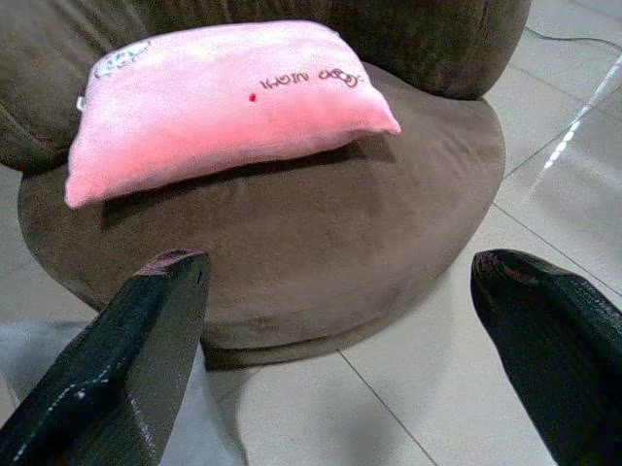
Tell me how far into the scene the spot at (179, 141) sits, measured from the camera.
[a] 43 mm [b] 445 mm [c] 204 mm [d] 94 mm
b
How far is the spot at (570, 302) away from the spot at (460, 396)?
[a] 313 mm [b] 776 mm [c] 493 mm
b
Which is nearer to us in this shot, the spot at (444, 26) or the pillow at (219, 102)?
[a] the spot at (444, 26) [b] the pillow at (219, 102)
b
Find the depth of the spot at (570, 302).
[a] 69 mm [b] 99 mm
a
Please give distance of the pillow at (219, 102) from the spot at (179, 141).
[a] 16 mm [b] 63 mm [c] 40 mm [d] 25 mm
b
How far away from the viewer does the spot at (460, 396) sit?
[a] 742 mm [b] 382 mm [c] 197 mm
a
